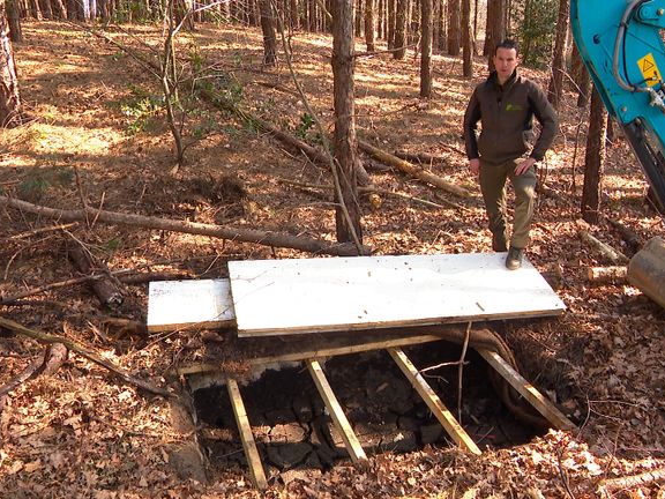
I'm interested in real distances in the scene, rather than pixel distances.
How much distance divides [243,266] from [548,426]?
2.95 metres

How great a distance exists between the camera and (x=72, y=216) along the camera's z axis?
19.6 ft

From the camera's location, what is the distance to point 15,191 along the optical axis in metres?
6.94

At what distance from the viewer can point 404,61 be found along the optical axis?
16.9m

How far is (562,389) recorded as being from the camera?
4735 mm

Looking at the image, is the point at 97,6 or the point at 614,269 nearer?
the point at 614,269

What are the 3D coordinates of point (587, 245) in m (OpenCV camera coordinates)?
(2.87, -0.05, 6.55)

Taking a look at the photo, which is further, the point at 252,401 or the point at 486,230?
the point at 486,230

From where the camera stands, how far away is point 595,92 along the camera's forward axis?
20.1ft

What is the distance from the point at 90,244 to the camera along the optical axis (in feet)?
20.2

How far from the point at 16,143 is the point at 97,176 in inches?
65.0

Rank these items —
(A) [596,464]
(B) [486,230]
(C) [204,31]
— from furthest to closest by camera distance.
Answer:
1. (C) [204,31]
2. (B) [486,230]
3. (A) [596,464]

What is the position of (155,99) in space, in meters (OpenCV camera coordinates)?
(-2.44, -2.06, 8.18)

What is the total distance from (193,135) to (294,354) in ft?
16.0

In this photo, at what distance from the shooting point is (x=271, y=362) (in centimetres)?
495

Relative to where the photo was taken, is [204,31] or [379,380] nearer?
[379,380]

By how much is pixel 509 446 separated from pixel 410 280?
5.40ft

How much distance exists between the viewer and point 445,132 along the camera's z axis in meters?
10.4

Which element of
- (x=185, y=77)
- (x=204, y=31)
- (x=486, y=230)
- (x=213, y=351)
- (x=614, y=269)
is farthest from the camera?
(x=204, y=31)

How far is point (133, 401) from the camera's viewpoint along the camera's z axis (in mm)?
4339

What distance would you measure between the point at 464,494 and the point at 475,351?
2.22m

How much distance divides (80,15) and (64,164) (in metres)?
16.2

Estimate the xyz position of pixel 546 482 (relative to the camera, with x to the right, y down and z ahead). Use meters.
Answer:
(1.30, 1.41, 3.53)
